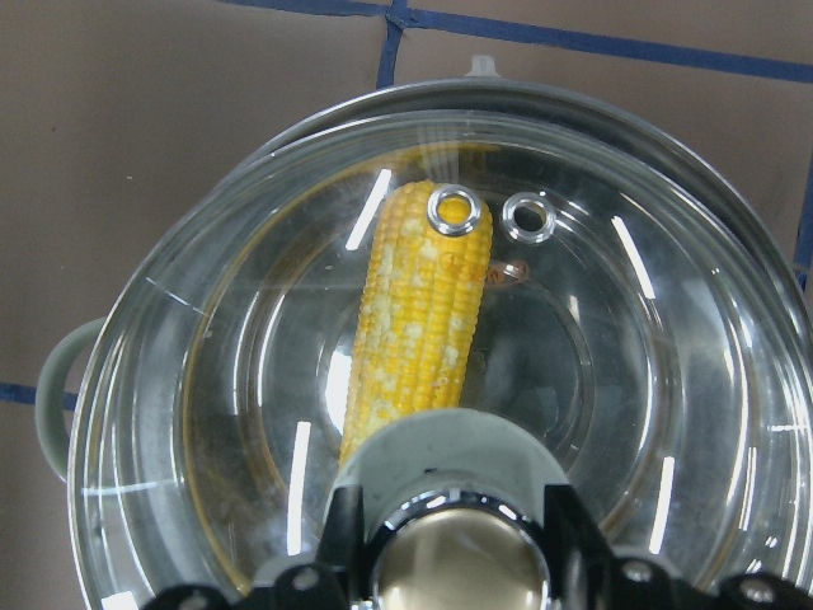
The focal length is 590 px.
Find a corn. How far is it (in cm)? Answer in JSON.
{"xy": [426, 319], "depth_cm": 22.9}
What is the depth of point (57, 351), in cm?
20.9
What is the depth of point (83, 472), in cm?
19.2
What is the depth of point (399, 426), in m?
0.158
